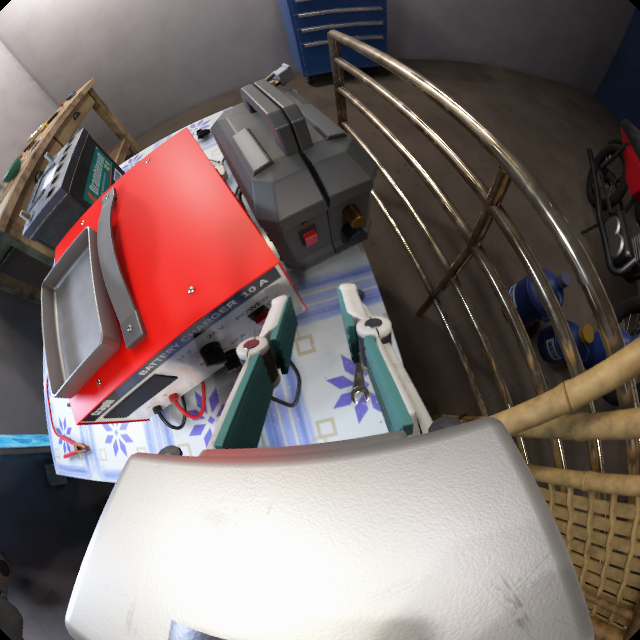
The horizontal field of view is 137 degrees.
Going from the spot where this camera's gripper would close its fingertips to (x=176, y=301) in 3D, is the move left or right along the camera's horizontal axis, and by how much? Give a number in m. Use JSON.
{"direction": "left", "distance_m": 0.120}

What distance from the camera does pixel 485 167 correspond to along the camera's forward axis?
1.186 meters

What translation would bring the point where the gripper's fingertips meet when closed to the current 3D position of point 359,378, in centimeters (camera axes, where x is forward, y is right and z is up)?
(13.7, 4.9, -7.1)

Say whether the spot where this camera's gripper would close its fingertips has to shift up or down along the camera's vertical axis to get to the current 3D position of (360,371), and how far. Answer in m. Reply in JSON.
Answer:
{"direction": "down", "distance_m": 0.063}

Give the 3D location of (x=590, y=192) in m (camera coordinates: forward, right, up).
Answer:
(1.003, 1.854, 0.874)

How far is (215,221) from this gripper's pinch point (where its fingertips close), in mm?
137

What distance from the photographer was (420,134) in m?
1.294

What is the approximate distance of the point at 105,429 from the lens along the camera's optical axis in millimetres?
338

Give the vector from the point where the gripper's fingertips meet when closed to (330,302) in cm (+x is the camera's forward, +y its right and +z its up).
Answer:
(16.9, 1.6, 2.1)

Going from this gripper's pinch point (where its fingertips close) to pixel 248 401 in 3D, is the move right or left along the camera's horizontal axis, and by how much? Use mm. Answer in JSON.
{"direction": "left", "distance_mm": 26}

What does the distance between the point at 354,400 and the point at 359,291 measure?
0.134m

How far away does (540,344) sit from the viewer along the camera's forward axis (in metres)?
0.900

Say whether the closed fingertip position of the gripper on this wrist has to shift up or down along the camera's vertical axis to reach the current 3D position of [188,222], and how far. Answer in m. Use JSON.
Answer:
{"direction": "up", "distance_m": 0.092}

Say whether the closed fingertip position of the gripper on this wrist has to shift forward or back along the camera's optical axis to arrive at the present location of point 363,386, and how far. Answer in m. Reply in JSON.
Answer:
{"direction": "forward", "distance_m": 0.134}

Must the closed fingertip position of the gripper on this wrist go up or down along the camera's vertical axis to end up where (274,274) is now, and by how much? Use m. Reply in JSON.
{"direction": "up", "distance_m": 0.036}

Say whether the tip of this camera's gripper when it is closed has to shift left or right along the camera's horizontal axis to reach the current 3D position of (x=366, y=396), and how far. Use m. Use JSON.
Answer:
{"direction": "right", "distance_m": 0.057}

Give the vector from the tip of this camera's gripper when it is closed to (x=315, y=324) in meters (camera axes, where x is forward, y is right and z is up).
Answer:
(0.164, -0.003, -0.007)

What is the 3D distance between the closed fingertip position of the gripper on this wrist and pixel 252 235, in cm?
9.5

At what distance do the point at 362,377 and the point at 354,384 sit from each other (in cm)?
1.3
